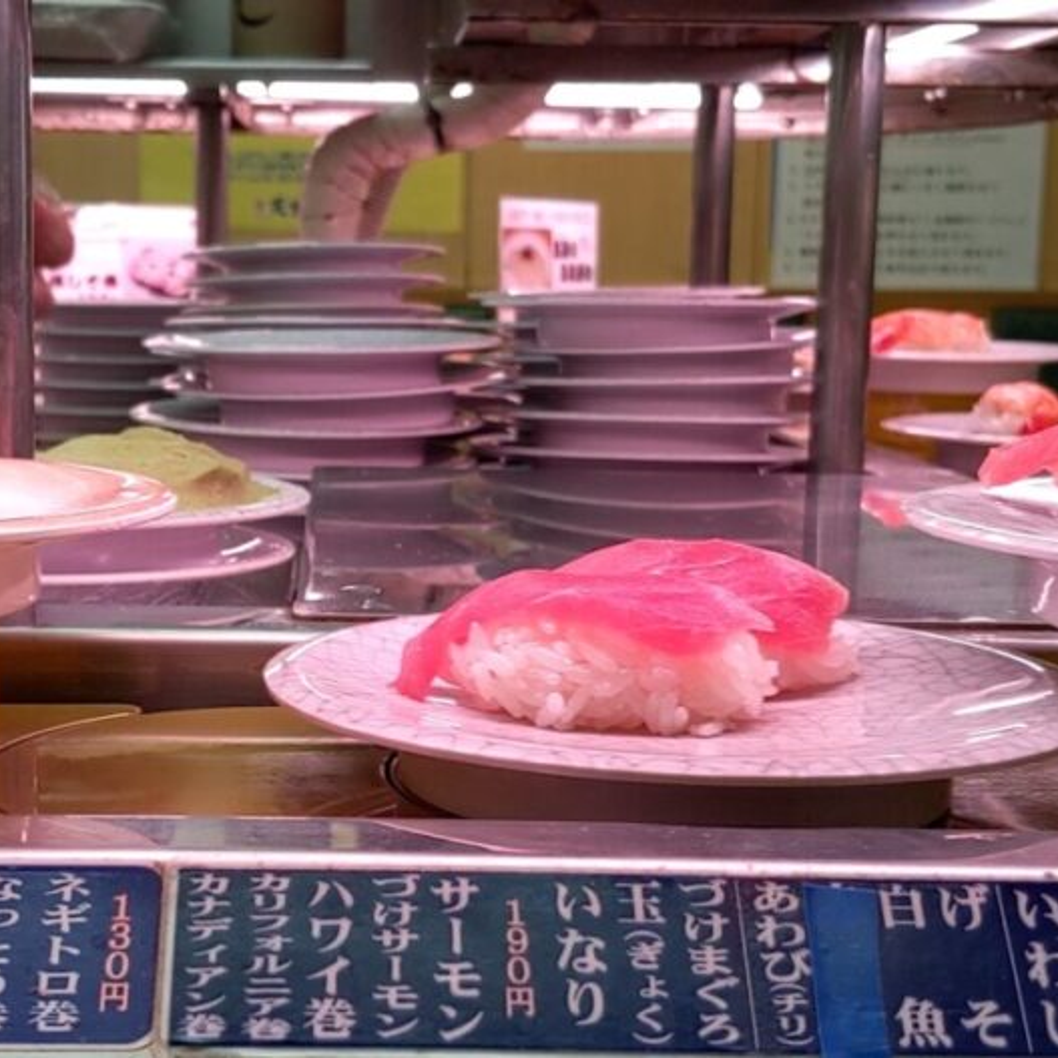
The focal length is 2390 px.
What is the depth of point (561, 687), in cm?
42.2
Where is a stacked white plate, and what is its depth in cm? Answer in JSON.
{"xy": [326, 394], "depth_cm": 98.3}
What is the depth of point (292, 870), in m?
0.385
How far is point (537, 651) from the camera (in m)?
0.425
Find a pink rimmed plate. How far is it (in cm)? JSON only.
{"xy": [777, 745], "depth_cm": 41.2}
